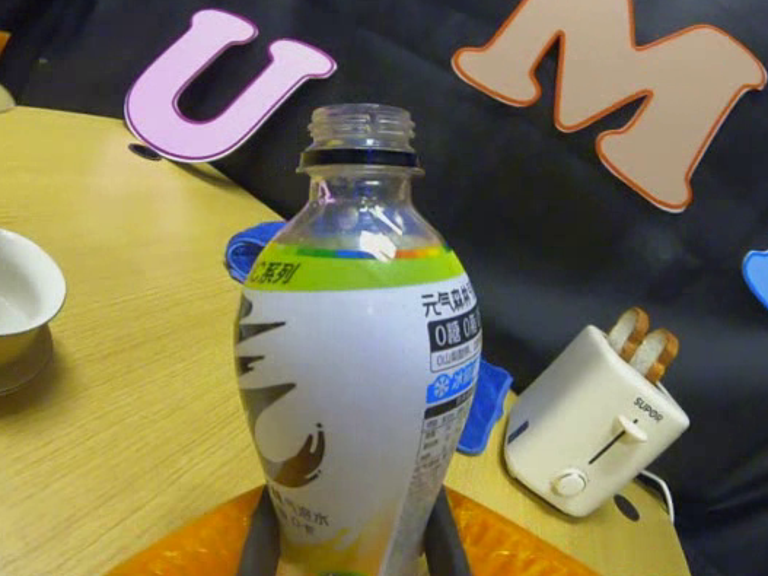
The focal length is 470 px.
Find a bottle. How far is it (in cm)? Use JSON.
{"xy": [359, 341], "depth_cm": 9.1}
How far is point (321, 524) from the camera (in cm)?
10.7
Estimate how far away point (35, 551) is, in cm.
13.4
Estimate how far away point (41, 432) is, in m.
0.19
